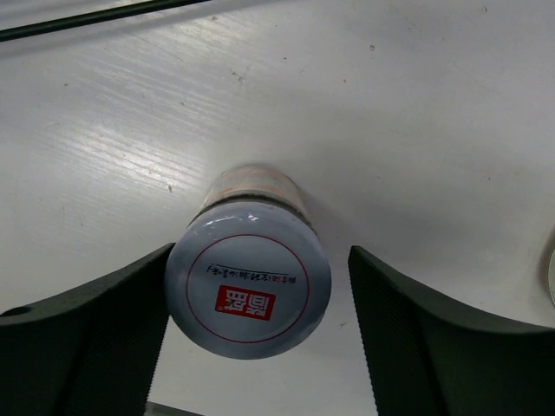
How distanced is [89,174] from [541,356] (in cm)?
21.7

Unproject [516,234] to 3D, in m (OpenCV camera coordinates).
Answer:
(0.157, 0.016, 0.220)

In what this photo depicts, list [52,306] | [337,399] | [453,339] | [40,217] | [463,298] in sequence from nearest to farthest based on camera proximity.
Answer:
1. [453,339]
2. [52,306]
3. [40,217]
4. [463,298]
5. [337,399]

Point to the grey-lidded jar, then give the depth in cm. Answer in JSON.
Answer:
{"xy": [248, 285], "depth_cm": 12.0}

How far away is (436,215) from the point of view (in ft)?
0.705

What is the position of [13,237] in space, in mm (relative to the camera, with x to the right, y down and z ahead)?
(-164, 17, 209)

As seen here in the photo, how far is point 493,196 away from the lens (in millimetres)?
212

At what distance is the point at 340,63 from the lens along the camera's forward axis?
18.8cm

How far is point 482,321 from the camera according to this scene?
6.8 cm

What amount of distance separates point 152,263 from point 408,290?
0.275 feet

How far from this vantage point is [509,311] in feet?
0.777

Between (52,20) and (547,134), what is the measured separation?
286 mm

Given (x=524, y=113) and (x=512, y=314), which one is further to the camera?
(x=512, y=314)

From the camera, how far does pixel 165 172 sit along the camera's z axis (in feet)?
0.661

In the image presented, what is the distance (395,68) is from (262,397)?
0.789 feet

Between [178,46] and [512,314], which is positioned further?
[512,314]

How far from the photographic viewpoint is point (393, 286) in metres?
0.096

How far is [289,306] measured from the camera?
0.405 ft
